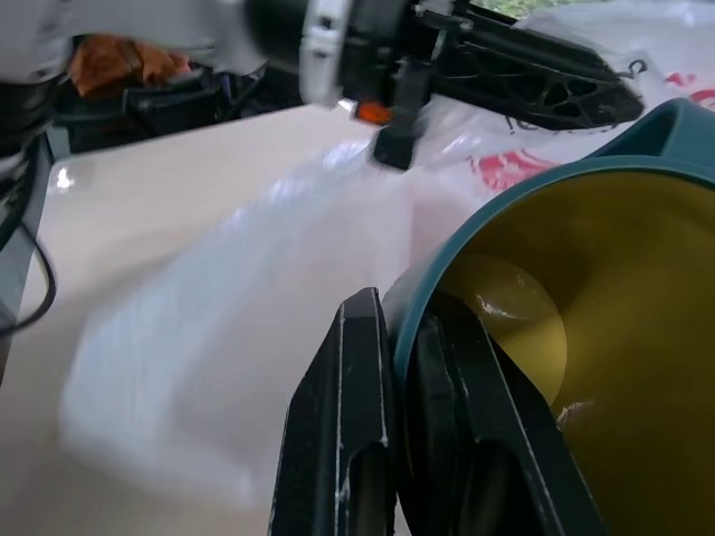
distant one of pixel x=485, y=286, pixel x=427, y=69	Pixel x=427, y=69.
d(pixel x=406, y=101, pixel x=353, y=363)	13.6 cm.
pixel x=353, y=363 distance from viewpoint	6.4 cm.
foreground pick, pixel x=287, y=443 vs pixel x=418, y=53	Pixel x=287, y=443.
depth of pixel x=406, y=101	17.2 cm.
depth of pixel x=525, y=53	15.7 cm.
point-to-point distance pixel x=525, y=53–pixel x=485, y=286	8.9 cm.
